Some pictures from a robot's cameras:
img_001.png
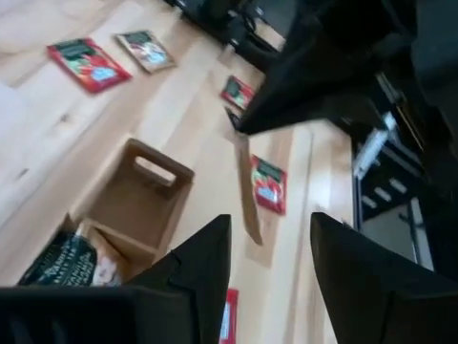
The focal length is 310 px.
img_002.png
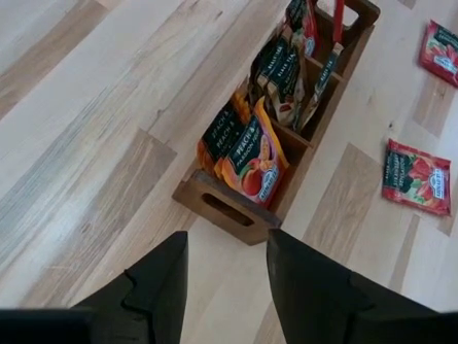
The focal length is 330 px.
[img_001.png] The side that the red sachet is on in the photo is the left.
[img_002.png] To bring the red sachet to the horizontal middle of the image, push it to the left.
